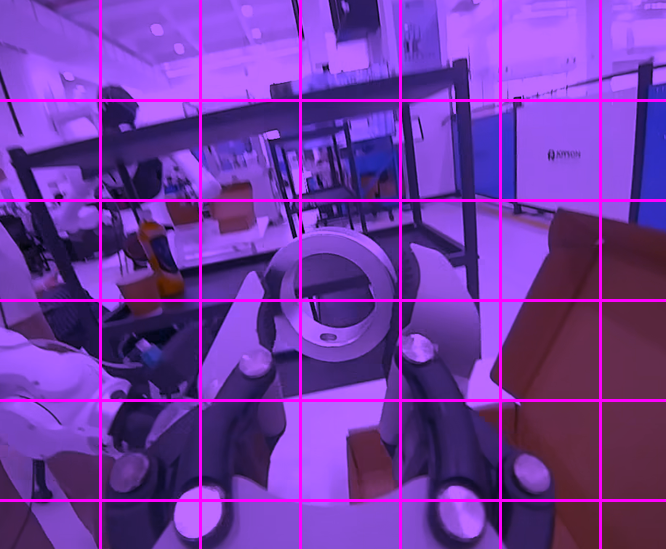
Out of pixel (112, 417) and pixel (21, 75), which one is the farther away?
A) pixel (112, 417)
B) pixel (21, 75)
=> B)
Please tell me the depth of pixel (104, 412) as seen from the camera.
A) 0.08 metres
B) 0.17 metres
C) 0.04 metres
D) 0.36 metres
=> D)
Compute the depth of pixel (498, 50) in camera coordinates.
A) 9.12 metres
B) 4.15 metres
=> B)
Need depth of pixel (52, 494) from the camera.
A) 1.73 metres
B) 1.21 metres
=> B)
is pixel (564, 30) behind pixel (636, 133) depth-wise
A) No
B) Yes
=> B)
